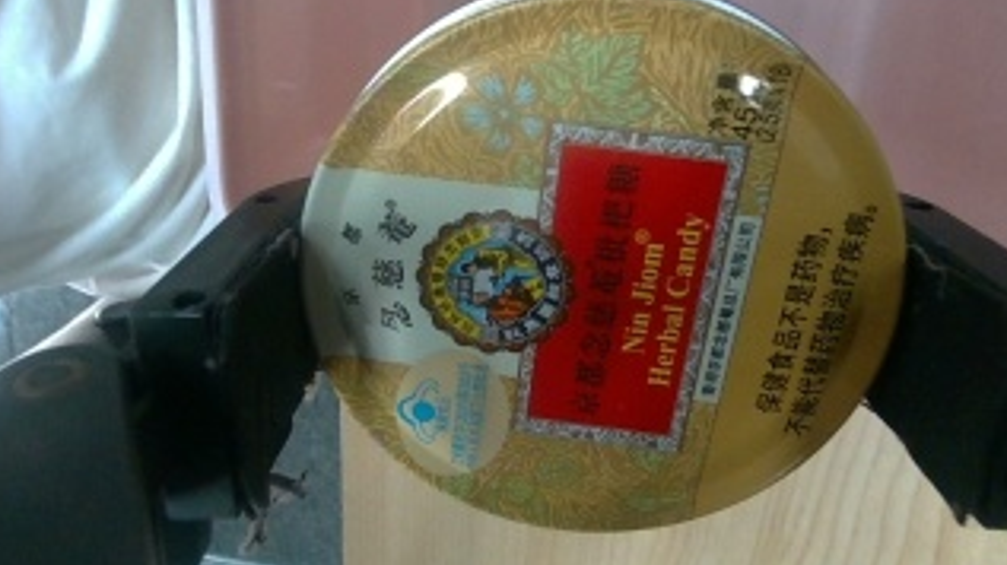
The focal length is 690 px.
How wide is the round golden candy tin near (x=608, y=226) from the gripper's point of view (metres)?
I'd say 0.069 metres.

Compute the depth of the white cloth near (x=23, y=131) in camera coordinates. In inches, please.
Depth: 10.0 inches.

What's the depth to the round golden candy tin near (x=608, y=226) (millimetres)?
Looks like 78 millimetres.

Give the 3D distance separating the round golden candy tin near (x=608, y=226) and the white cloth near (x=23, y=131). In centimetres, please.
Somewhere around 26.1 centimetres.

